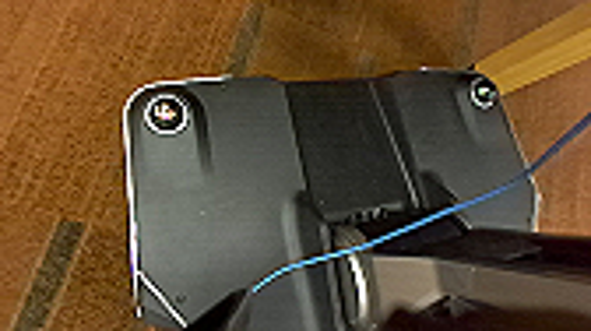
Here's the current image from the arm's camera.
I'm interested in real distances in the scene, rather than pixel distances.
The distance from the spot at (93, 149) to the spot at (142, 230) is 0.375 m.
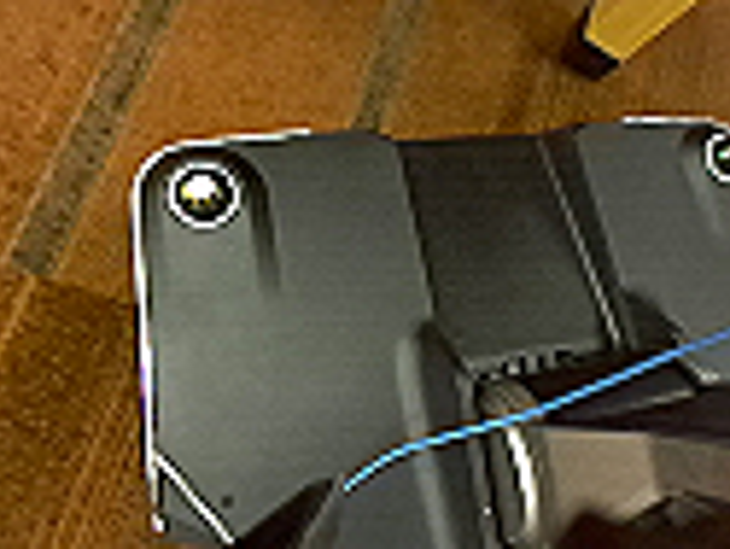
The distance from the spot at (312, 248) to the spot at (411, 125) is 0.202 m.
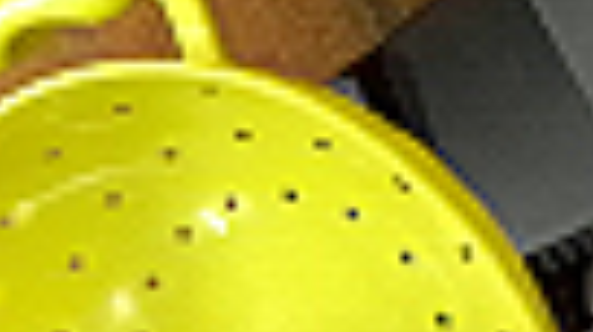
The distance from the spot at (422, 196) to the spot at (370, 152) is 0.013 m.
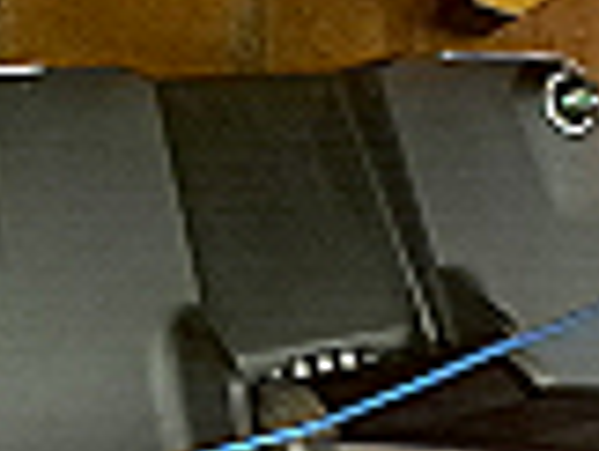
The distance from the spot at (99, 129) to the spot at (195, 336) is 0.159 m.
